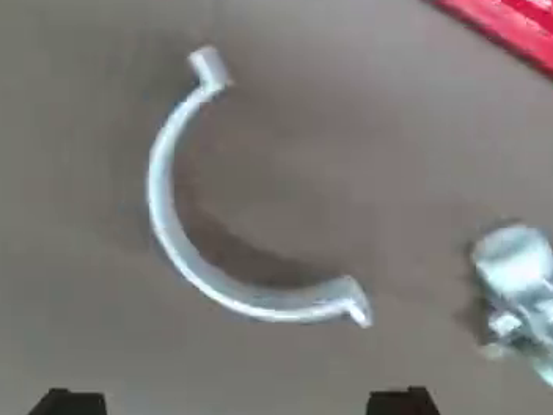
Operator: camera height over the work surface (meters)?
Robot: 0.362 meters
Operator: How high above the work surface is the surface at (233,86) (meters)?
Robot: 0.000 meters
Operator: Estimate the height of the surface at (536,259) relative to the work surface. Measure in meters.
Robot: 0.038 meters
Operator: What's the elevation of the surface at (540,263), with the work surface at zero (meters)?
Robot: 0.040 meters
